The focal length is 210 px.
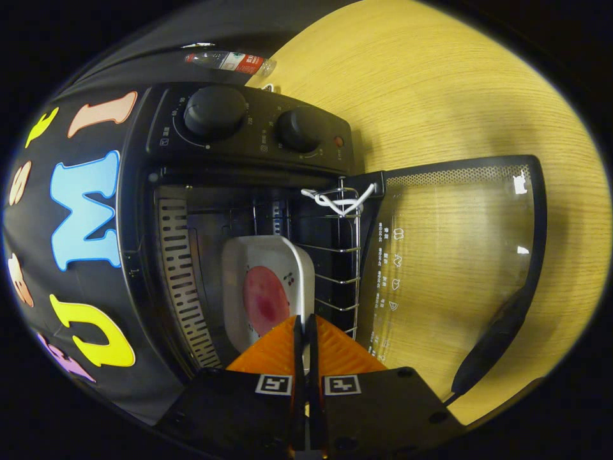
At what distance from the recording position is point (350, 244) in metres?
0.154

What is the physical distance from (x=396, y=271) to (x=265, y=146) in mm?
146

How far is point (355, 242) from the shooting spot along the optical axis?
15.1 centimetres

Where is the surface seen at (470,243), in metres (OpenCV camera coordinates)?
(0.114, 0.009, 0.114)

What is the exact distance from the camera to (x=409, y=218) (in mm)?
151

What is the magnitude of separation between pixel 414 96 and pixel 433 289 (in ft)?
0.616

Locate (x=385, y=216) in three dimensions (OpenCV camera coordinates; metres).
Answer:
(0.066, -0.014, 0.166)

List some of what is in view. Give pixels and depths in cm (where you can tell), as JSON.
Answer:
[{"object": "white hook", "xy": [337, 206], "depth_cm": 13.5}, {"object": "white square plate", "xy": [238, 268]}, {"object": "wooden table", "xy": [439, 96]}, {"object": "plastic bottle", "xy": [228, 62]}, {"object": "wire rack", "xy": [343, 280]}, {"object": "black toaster oven", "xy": [254, 137], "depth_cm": 11.1}]

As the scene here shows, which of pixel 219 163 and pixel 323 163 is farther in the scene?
pixel 323 163

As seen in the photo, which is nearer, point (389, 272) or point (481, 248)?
point (481, 248)

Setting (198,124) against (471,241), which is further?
(471,241)

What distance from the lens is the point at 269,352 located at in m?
0.090

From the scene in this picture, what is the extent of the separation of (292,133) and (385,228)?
112mm

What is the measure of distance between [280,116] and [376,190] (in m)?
0.086

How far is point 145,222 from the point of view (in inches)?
3.32

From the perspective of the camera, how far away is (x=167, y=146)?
82 mm

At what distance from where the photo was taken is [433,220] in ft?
0.445

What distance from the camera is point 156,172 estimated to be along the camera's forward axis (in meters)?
0.083
